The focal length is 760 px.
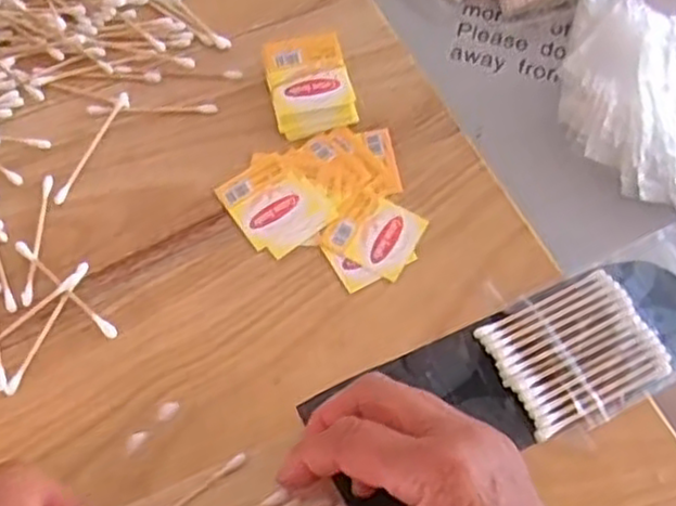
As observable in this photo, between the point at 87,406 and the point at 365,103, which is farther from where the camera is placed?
the point at 365,103

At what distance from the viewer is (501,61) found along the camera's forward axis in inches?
19.84

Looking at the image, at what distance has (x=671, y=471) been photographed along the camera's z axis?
346 mm

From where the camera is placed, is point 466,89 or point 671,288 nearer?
point 671,288

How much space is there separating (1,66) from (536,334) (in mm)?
312

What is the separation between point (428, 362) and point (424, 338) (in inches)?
0.45

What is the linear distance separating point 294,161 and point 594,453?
19.8cm

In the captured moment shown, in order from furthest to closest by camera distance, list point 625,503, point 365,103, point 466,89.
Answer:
point 466,89 → point 365,103 → point 625,503

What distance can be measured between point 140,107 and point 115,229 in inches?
2.87

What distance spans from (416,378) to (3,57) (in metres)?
0.280

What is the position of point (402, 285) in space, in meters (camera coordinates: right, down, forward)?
(0.031, 0.016, 0.376)

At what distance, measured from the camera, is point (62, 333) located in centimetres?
35.2

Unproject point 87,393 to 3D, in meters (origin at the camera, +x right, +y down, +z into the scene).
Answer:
(-0.115, 0.065, 0.342)

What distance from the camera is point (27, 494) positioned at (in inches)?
10.62

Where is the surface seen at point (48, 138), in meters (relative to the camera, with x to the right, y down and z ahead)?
(-0.155, -0.062, 0.397)

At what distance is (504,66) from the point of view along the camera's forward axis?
50.3 centimetres

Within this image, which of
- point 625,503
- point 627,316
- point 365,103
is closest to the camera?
point 625,503

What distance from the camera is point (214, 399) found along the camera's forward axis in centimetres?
34.5

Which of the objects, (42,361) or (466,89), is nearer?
(42,361)

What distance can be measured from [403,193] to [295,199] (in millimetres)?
56

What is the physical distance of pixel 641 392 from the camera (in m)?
0.359

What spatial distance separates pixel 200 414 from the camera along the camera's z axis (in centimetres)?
34.1

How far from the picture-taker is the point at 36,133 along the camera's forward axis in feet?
1.303
